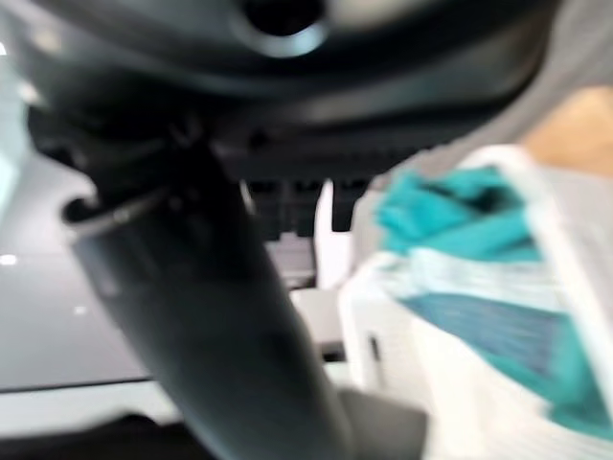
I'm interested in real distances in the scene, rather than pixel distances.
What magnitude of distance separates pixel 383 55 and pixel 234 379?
6.8 cm

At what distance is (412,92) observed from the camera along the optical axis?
0.048 meters

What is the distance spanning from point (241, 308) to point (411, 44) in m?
0.056

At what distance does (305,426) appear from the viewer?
7.5 centimetres

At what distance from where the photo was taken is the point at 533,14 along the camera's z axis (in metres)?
0.040

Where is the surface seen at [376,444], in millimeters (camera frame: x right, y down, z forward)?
(25, 73, 102)

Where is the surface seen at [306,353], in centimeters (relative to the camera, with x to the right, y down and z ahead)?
(0.0, 2.9, 7.4)

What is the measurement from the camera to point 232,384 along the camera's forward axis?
0.064 m

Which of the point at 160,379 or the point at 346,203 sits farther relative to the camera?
the point at 346,203

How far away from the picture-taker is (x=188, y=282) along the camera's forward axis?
5.7 cm

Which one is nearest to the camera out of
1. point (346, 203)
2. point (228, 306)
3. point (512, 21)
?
point (512, 21)

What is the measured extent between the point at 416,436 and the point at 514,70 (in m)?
0.122

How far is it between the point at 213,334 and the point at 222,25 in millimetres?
54

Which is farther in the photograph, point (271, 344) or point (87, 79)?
point (271, 344)

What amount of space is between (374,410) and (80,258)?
10.9 cm

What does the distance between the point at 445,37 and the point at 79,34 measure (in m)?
0.051

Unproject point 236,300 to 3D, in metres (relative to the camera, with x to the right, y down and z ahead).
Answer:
(-0.015, 0.013, 0.061)

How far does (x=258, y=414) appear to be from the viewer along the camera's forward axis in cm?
6.8

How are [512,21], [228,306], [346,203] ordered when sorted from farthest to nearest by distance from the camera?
[346,203]
[228,306]
[512,21]

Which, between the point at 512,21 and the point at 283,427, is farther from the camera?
the point at 283,427

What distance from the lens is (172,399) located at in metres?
0.067

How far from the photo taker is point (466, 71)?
0.045 metres

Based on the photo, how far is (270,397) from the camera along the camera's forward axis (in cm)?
6.8
